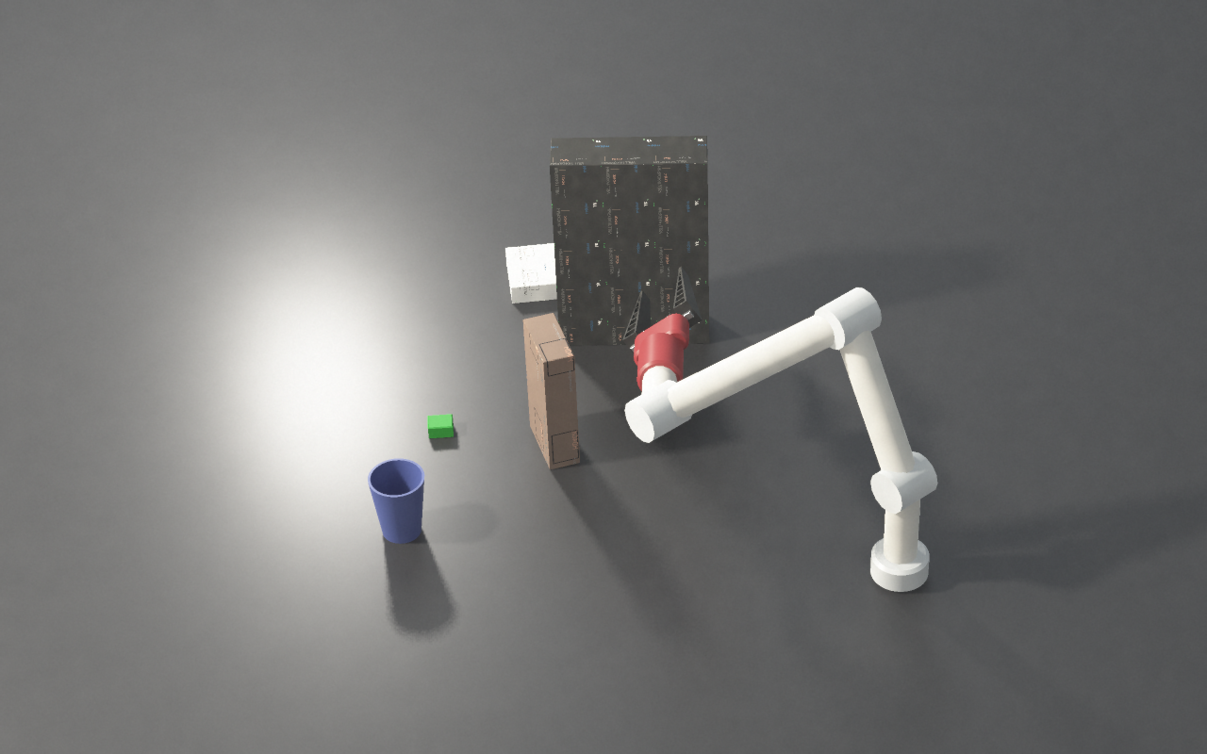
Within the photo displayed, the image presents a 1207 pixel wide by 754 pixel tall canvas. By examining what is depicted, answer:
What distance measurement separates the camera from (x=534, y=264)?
363.6 cm

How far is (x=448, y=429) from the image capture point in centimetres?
340.7

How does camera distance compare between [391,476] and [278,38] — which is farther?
[278,38]

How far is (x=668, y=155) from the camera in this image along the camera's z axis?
3.37 metres

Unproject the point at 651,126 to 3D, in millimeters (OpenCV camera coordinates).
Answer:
(69, -362, 3917)

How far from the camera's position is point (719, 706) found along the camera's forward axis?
120.28 inches

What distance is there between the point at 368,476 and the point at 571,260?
42.0 cm

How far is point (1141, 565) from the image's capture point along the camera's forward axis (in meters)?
3.20

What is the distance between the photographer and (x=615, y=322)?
3.52 m

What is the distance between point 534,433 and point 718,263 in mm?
420

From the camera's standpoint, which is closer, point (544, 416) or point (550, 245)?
point (544, 416)

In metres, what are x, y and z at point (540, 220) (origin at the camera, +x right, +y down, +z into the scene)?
(-0.087, -0.218, 3.756)

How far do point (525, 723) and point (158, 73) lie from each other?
1446mm

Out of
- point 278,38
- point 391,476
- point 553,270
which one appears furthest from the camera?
point 278,38

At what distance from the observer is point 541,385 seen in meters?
3.29

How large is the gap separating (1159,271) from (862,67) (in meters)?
0.62

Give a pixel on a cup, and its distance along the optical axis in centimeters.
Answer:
[398,499], 321.2 centimeters

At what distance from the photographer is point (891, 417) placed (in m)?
3.07
